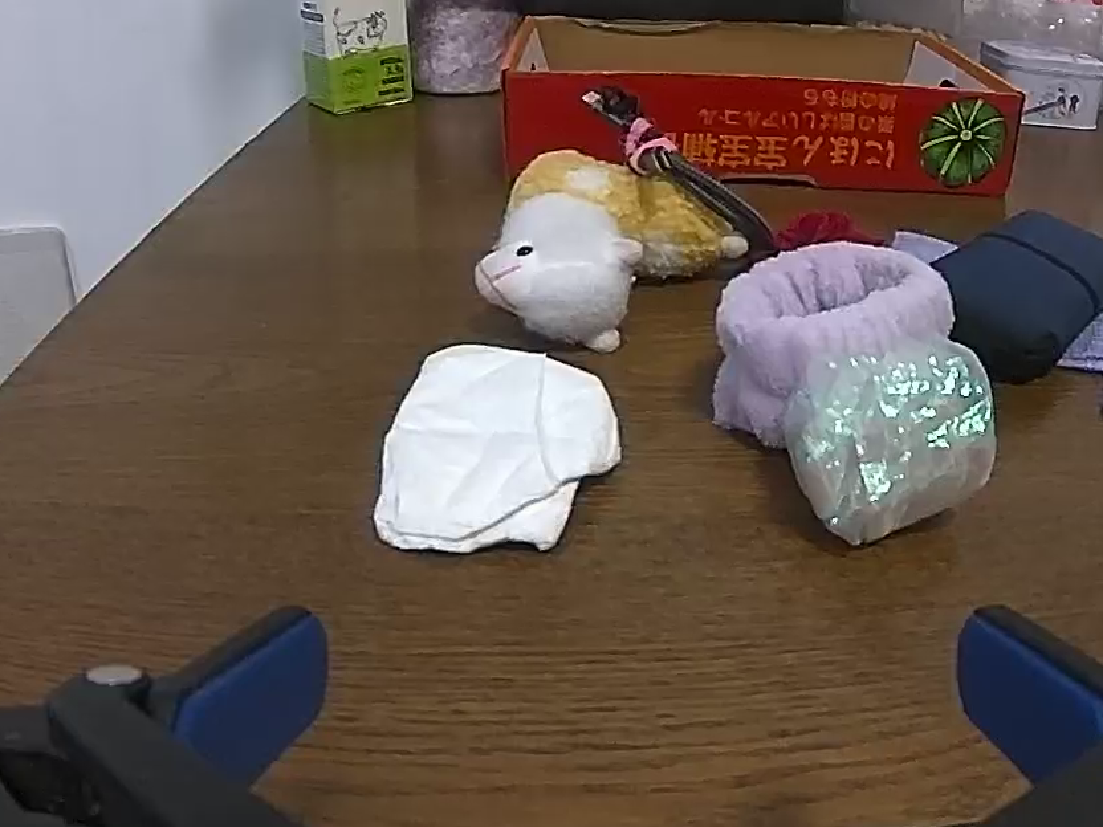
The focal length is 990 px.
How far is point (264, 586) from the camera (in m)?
0.276
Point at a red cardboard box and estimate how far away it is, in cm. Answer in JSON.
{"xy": [838, 108], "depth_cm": 57.7}
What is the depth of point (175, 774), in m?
0.072
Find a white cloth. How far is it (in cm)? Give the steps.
Position in the image: (492, 441)
Opposite edges: (386, 439), (608, 470)
Span in pixels = √((608 - 386)² + (470 - 439)²) = 224 px
Physical span ≈ 7.6 cm
Distance from the camera = focal length × physical span / span in pixels = 990 × 7.6 / 224 = 33.6 cm
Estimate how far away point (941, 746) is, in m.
0.230
